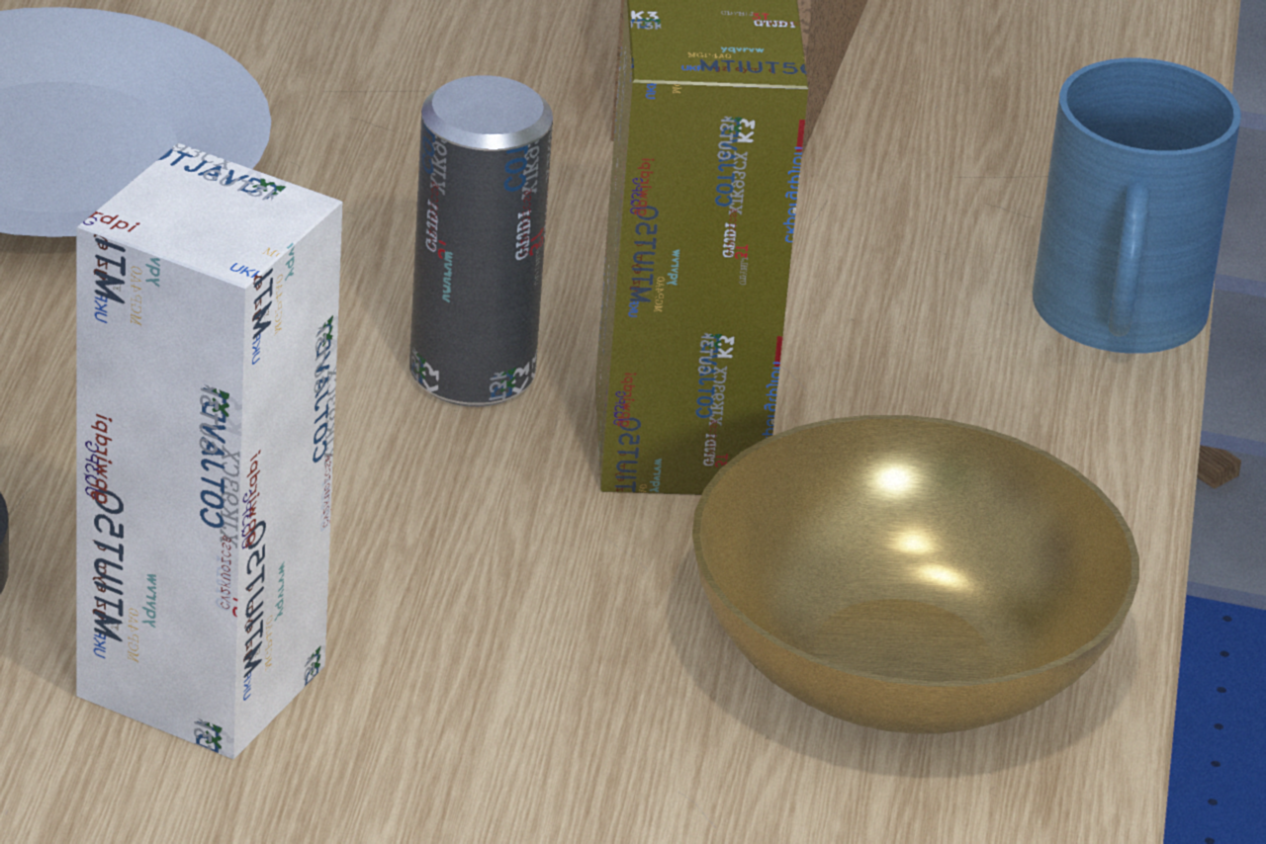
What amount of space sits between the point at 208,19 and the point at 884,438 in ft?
1.568

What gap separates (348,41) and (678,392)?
37.4 centimetres

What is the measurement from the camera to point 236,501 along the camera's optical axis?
1.765 m

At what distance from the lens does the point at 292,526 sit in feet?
5.948

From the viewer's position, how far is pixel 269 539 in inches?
70.80

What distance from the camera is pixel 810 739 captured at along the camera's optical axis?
6.130ft

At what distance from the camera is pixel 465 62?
88.67 inches

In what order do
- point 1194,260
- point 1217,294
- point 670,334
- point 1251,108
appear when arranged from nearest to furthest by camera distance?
1. point 670,334
2. point 1194,260
3. point 1251,108
4. point 1217,294

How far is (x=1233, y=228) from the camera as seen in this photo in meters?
3.368

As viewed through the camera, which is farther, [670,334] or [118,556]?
[670,334]

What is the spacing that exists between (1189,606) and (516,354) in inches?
59.93

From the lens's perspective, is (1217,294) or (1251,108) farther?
(1217,294)

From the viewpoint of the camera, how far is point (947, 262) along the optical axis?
214.4 cm

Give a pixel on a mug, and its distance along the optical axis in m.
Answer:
(1134, 205), 2.030 m

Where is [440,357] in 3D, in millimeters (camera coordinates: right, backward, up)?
(-79, -2016, 27)

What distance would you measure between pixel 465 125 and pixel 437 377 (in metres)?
0.120

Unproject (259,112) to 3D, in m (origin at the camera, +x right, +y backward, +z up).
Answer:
(-0.166, -2.172, 0.138)

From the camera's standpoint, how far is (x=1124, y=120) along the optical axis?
2.113 meters
